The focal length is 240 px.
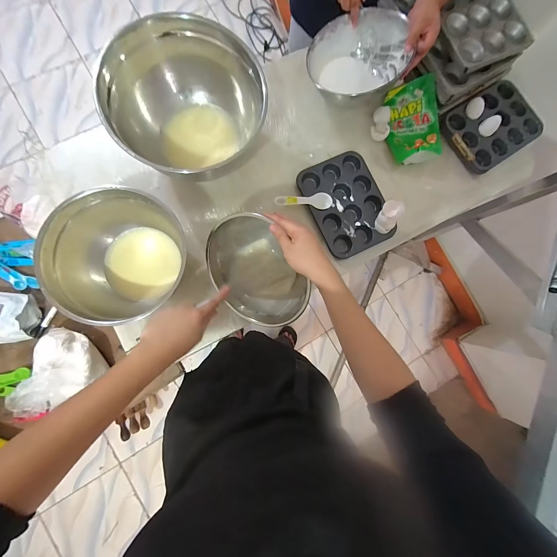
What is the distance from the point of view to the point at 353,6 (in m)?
0.565

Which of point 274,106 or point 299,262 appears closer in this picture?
point 299,262

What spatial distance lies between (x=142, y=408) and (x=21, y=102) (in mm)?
1691

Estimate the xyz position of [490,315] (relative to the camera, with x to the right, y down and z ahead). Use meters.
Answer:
(0.996, 0.175, 1.139)

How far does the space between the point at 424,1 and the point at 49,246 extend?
34.56 inches

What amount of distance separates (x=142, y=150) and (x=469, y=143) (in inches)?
33.66

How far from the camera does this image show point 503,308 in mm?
1037

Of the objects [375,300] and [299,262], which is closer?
[299,262]

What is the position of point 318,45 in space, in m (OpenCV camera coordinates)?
(0.101, -0.583, 0.606)

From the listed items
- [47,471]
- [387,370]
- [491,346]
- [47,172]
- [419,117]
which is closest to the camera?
[47,471]

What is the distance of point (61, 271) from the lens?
45.6cm

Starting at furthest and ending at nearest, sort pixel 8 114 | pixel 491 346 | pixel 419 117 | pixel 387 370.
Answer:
pixel 8 114, pixel 491 346, pixel 419 117, pixel 387 370

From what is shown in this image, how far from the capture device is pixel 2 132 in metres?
1.248

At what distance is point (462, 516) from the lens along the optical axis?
8.56 inches

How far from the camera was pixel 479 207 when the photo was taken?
31.74 inches

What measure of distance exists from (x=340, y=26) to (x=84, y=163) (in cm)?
71.2

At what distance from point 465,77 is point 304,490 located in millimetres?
909

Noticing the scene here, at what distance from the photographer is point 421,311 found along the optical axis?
1345 millimetres

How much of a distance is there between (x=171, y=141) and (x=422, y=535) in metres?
0.789

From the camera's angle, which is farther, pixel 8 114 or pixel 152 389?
pixel 8 114

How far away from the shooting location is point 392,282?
1355 millimetres

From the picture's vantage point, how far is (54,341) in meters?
0.573

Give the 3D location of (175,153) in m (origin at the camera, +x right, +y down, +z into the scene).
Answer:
(-0.250, -0.303, 0.586)
